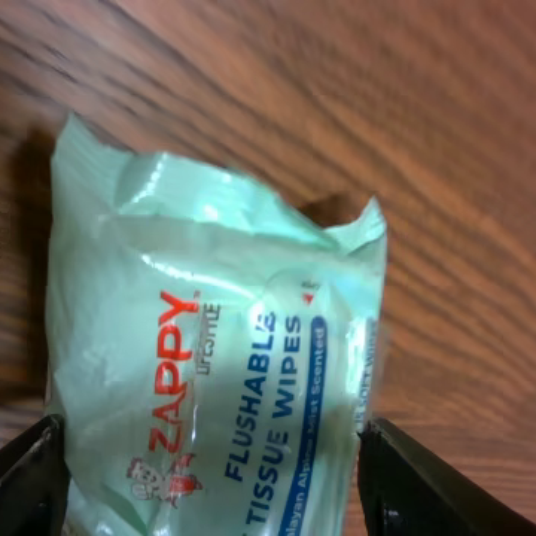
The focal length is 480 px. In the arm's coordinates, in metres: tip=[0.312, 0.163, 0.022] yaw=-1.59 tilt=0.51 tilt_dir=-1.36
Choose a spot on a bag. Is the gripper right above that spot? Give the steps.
Bag: pixel (212, 310)
Where the gripper would land: (212, 443)
Gap right in the image ≈ -0.002 m
Gap up in the image ≈ 0.030 m
Image right, in the arm's axes = (cos(yaw), sin(yaw)) = (cos(-1.59), sin(-1.59)) = (-0.019, -1.000)
Image up, in the arm's axes = (-sin(yaw), cos(yaw)) = (1.000, -0.019)
Move = gap right × image right + gap up × image up = -0.002 × (-0.019, -1.000) + 0.030 × (1.000, -0.019) = (0.030, 0.001) m
Goal = tip + move = (0.312, 0.163) + (0.030, 0.001) = (0.342, 0.164) m
Length of the move = √(0.030² + 0.001²) = 0.030 m
Lined up (within 0.02 m)? 0.030 ≥ 0.02, so no
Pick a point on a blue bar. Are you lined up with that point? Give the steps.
Blue bar: pixel (295, 512)
Where the gripper would land: (212, 443)
Gap right in the image ≈ 0.008 m
Gap up in the image ≈ -0.006 m
Image right, in the arm's axes = (cos(yaw), sin(yaw)) = (cos(-1.59), sin(-1.59)) = (-0.019, -1.000)
Image up, in the arm's axes = (-sin(yaw), cos(yaw)) = (1.000, -0.019)
Move = gap right × image right + gap up × image up = 0.008 × (-0.019, -1.000) + (-0.006) × (1.000, -0.019) = (-0.006, -0.008) m
Goal = tip + move = (0.312, 0.163) + (-0.006, -0.008) = (0.306, 0.155) m
Length of the move = √((-0.006)² + (-0.008)²) = 0.010 m
Lined up (within 0.02 m)? 0.010 < 0.02, so yes
